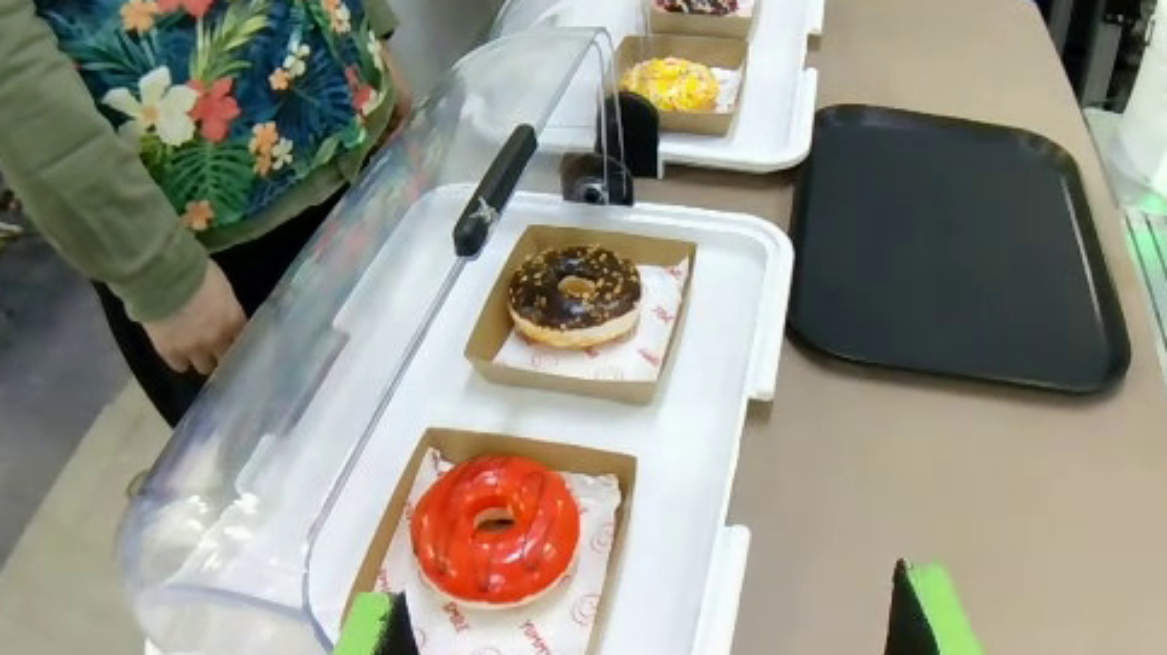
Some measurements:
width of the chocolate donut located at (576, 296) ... 9.1 centimeters.
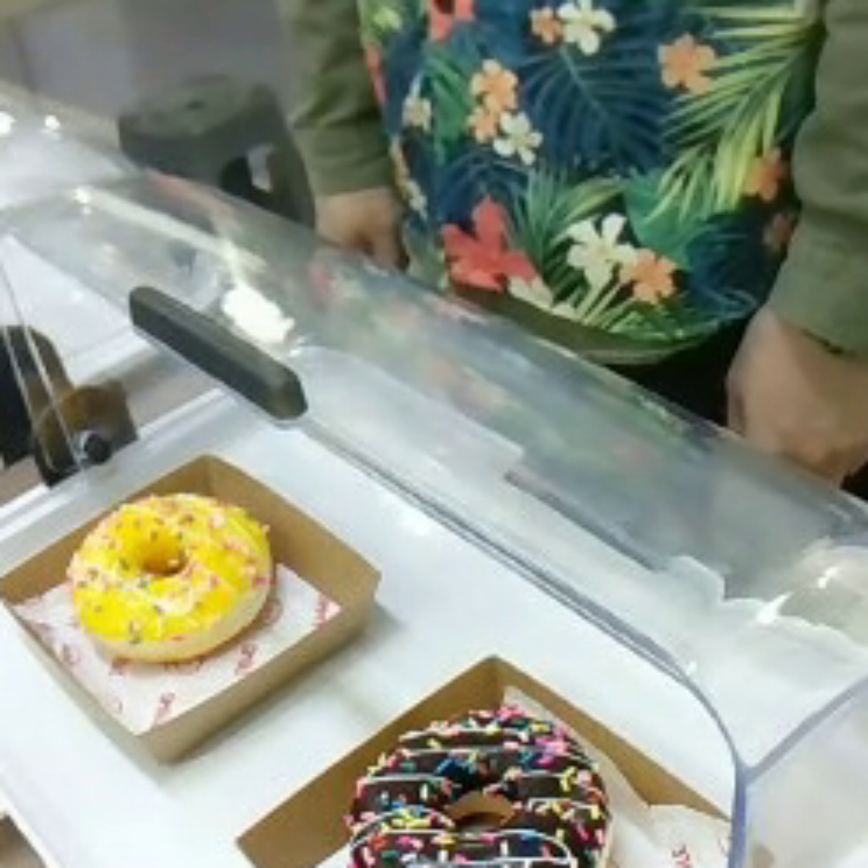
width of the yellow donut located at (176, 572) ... 9.4 centimeters.
